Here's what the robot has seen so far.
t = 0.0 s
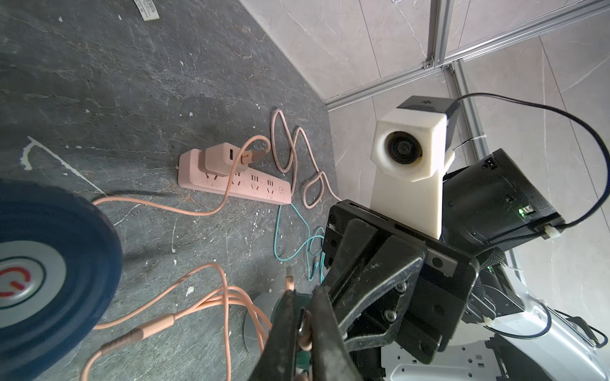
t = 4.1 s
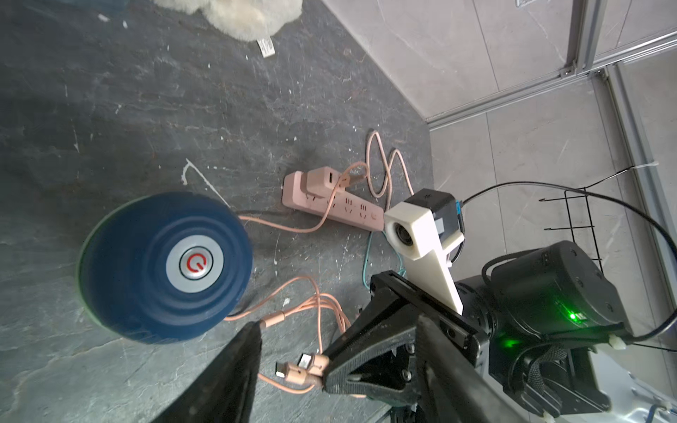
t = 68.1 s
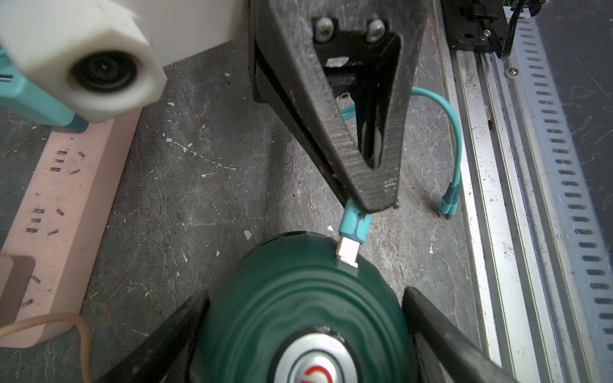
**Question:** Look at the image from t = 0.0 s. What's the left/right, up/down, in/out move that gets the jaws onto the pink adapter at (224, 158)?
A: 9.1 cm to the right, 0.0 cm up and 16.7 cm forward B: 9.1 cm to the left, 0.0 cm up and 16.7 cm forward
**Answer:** B

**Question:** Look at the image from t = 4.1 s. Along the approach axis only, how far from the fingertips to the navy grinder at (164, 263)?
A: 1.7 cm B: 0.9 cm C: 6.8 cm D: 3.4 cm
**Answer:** D

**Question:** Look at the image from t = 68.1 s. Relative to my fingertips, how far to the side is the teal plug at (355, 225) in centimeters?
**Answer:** 1.8 cm to the right.

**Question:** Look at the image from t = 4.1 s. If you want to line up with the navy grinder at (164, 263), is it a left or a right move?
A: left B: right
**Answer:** A

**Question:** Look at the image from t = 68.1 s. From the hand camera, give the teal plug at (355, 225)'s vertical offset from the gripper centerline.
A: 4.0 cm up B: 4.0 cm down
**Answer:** A

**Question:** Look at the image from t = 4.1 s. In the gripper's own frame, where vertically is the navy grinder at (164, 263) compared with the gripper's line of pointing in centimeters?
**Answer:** 0.6 cm up.

